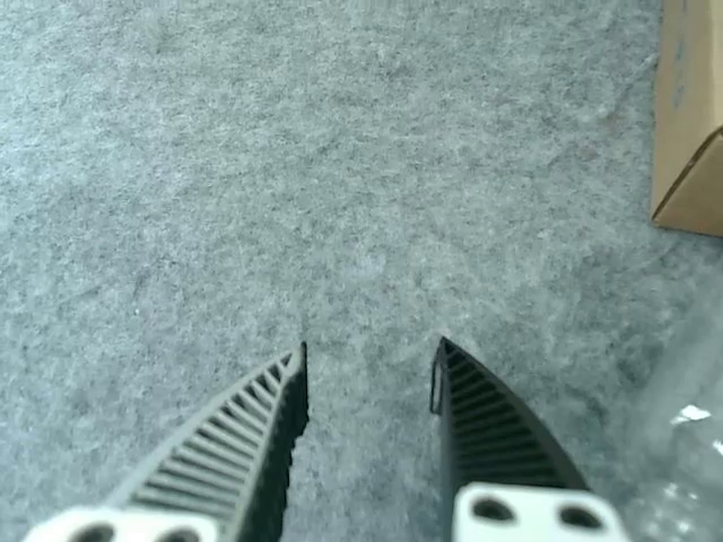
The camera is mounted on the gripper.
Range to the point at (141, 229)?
Approx. 224 mm.
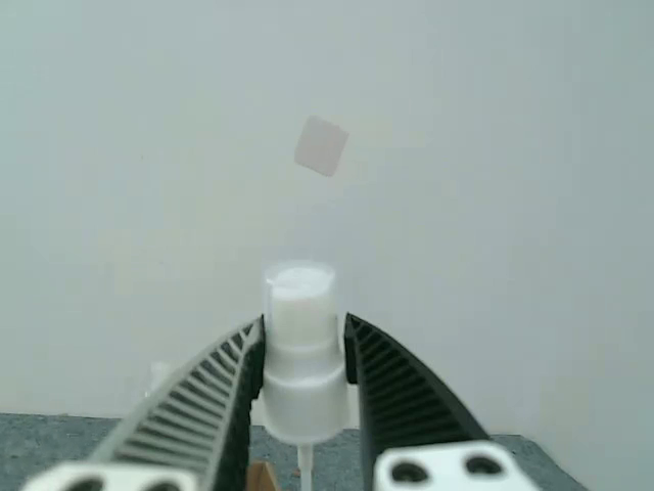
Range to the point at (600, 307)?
Approx. 733 mm.
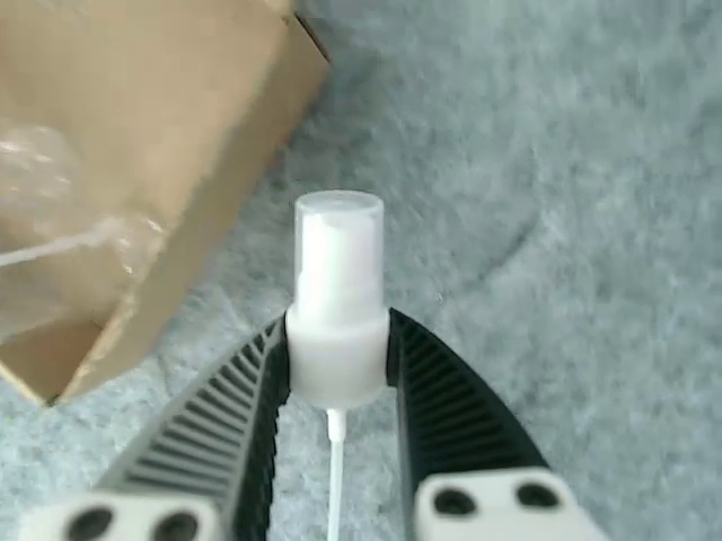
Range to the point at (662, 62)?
Approx. 185 mm.
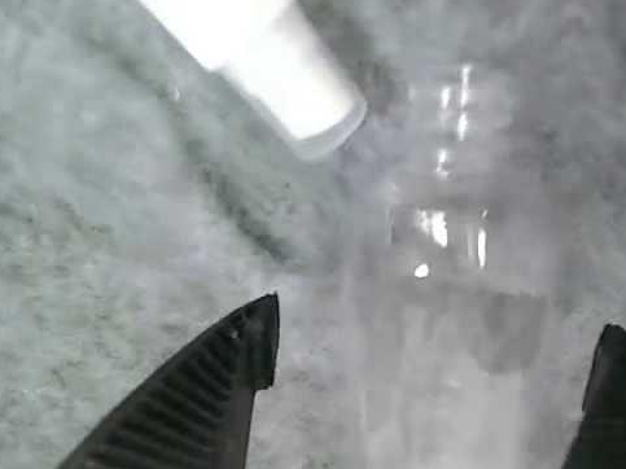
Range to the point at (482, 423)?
Approx. 159 mm.
